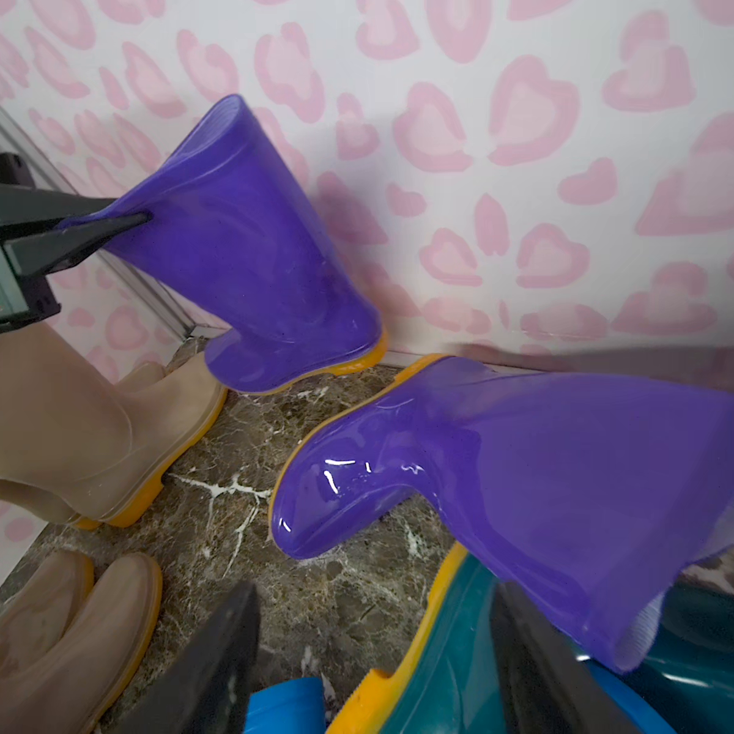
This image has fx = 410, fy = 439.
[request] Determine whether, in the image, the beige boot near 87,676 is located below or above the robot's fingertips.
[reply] Below
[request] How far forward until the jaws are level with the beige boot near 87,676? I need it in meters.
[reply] 0.15 meters
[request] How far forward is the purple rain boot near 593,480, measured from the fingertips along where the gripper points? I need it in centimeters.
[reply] 11 centimeters
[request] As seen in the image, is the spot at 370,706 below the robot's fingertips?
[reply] Yes
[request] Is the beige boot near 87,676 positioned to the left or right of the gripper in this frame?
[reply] Left
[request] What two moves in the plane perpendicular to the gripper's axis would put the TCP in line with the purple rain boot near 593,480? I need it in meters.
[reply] Right 0.12 meters, then down 0.06 meters
